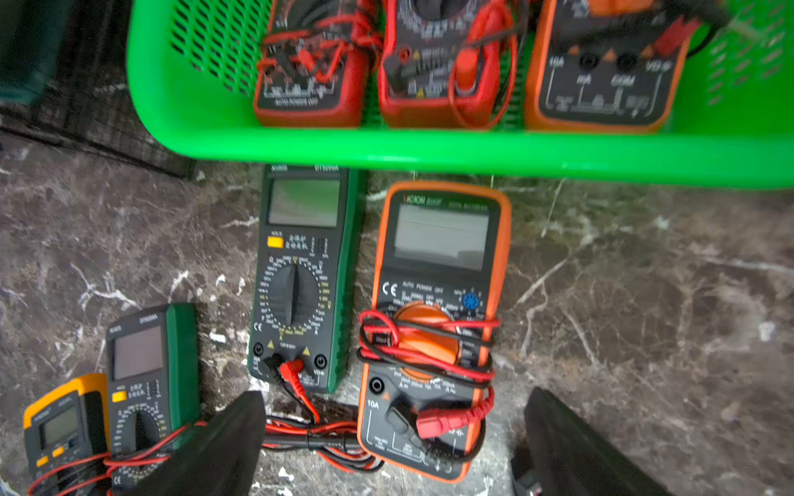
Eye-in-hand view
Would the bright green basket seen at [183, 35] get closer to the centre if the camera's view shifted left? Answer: yes
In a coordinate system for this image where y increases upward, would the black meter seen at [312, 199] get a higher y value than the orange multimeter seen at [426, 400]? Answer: yes
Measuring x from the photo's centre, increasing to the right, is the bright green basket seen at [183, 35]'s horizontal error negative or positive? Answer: negative
